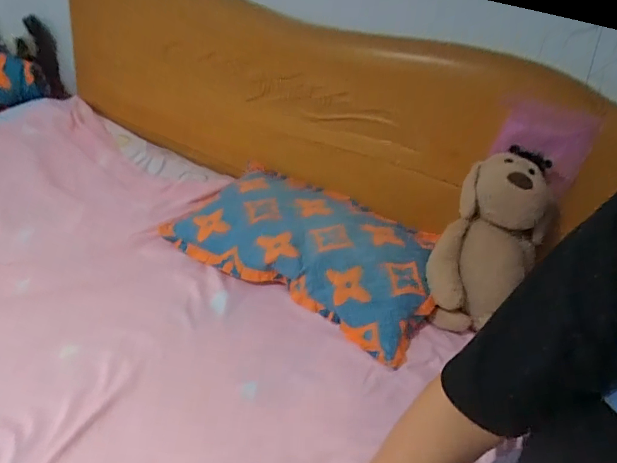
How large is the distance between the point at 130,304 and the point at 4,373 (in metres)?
0.252

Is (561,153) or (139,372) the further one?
(561,153)

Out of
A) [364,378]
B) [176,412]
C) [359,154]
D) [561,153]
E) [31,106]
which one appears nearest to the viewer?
[176,412]

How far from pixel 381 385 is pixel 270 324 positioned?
0.287 meters

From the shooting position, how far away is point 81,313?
2.970ft

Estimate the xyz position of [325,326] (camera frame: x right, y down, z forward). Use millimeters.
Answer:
(40, 227, 1021)

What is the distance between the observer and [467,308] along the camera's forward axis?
1.042 metres

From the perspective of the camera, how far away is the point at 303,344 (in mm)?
985

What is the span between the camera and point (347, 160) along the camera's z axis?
1.373 metres

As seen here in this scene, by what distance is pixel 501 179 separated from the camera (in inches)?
38.71

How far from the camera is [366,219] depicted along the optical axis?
1167 mm

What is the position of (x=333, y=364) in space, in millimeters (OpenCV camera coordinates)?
(56, 297, 950)

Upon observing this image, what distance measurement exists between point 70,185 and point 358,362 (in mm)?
999

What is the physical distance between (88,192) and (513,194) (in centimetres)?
118.0

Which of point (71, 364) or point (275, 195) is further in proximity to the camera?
point (275, 195)

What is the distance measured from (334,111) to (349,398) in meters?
0.764

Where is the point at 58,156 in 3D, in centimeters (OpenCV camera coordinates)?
(-80.1, -24.0, 137.0)

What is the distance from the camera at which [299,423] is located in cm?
81.7

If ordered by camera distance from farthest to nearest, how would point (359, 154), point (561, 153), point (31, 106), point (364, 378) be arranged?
point (31, 106)
point (359, 154)
point (561, 153)
point (364, 378)

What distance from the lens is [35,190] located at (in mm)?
1247

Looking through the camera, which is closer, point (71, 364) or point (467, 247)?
point (71, 364)

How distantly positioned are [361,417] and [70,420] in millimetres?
531

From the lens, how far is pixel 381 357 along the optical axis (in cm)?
96.1
